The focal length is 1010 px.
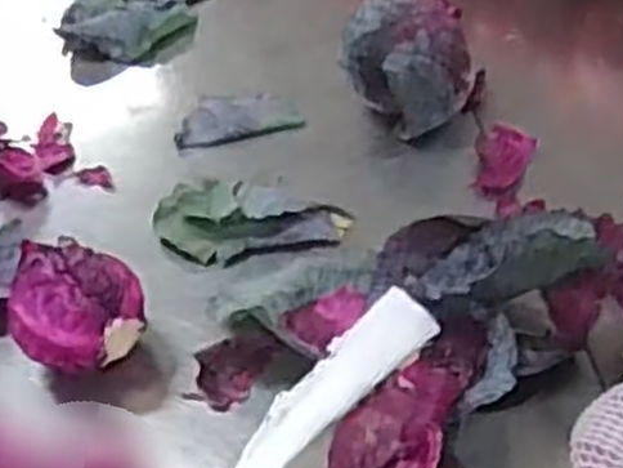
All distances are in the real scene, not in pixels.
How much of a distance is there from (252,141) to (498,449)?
0.467m

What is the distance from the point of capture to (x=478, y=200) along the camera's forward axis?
0.987m

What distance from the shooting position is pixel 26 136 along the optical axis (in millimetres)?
1114

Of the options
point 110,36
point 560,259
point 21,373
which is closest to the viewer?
point 560,259

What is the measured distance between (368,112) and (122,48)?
331 millimetres

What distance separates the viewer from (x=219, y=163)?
106.5cm

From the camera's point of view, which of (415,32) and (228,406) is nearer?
(228,406)

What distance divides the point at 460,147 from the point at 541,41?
32.4cm

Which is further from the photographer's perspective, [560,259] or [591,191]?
[591,191]

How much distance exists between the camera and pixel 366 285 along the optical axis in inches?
33.95

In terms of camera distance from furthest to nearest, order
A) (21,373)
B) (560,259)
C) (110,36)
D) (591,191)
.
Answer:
(110,36) → (591,191) → (21,373) → (560,259)

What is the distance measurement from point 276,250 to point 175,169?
180mm

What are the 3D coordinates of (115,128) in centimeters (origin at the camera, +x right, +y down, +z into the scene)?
(-21.7, -11.6, 112.9)

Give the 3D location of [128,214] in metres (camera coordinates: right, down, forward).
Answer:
(-0.183, -0.019, 1.016)

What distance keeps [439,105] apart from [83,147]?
387 mm

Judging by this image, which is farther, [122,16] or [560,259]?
[122,16]

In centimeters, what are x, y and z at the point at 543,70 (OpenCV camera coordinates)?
(29.7, -20.8, 129.6)

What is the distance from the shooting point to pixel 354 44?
40.94 inches

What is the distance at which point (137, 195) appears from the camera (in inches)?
41.02

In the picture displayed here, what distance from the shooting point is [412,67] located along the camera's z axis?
101.0 cm

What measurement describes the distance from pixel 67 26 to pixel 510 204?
0.623 meters

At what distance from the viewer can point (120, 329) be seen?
0.812m

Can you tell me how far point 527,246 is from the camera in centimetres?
76.1
